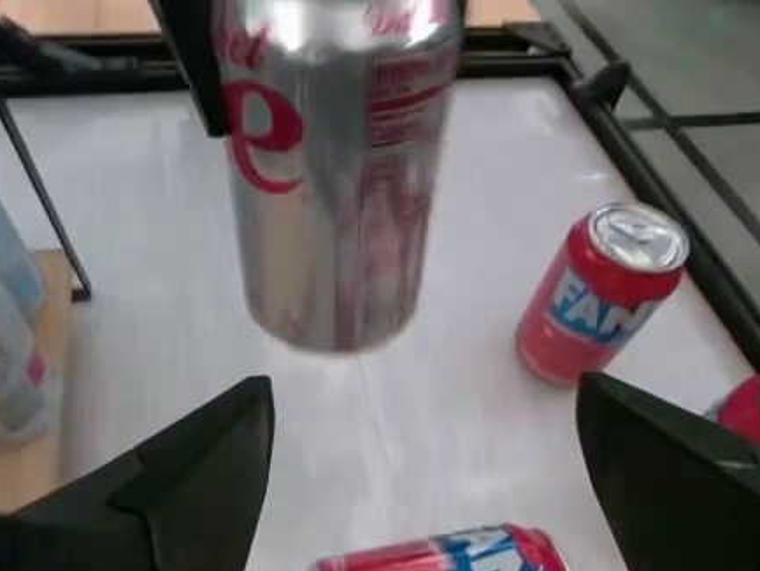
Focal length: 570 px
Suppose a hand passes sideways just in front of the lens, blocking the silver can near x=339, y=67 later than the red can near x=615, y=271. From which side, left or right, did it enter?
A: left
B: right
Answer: B
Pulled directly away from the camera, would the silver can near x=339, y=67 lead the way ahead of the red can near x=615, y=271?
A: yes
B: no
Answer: B
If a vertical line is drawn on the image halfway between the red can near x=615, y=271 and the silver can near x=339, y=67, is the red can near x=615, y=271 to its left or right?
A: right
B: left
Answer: A
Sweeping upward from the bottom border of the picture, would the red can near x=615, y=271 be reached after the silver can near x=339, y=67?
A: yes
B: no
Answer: B
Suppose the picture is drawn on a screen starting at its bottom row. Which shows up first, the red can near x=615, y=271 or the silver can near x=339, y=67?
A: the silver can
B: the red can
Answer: B
